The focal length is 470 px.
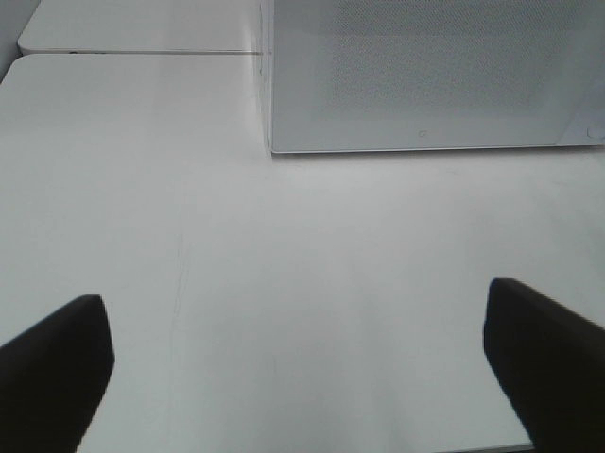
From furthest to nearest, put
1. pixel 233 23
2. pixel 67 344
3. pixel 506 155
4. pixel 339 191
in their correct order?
pixel 233 23 > pixel 506 155 > pixel 339 191 > pixel 67 344

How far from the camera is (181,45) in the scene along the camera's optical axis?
2.395 feet

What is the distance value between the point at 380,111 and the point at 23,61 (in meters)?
0.52

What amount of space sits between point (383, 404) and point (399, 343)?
2.20 inches

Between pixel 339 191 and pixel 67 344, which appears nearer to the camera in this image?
pixel 67 344

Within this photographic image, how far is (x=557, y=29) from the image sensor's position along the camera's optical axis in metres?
0.46

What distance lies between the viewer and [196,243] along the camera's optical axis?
0.47 metres

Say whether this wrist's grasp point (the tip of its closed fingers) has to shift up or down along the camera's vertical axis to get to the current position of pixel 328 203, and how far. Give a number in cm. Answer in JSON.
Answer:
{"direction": "up", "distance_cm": 3.5}

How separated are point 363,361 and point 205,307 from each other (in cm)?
14.6

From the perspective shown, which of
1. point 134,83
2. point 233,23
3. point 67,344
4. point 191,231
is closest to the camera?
point 67,344

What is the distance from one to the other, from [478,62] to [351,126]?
0.14 meters

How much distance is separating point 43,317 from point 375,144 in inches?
15.03

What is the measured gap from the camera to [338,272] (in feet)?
1.49

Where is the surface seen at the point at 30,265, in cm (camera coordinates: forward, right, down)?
(44.0, -25.2, 5.6)

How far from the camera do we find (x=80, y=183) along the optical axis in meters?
0.52

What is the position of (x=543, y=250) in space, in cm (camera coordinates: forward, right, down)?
(48.4, 24.9, 4.6)

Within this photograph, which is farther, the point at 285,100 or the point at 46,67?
the point at 46,67

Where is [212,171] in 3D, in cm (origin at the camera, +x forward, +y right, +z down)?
(54.1, -10.3, -4.0)

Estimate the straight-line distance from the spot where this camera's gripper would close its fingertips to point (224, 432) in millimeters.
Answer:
273

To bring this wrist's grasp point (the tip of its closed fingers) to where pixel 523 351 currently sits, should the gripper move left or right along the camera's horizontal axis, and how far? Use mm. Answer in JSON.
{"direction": "right", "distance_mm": 49}

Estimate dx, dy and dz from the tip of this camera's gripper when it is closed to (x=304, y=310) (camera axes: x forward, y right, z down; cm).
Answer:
(30.2, 0.4, 6.4)

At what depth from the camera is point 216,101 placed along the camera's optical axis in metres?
0.64

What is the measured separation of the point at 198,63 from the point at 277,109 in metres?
0.26

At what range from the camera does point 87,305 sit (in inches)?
4.31

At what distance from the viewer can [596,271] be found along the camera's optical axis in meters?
0.47

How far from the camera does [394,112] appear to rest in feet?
1.70

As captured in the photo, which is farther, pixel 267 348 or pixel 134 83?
pixel 134 83
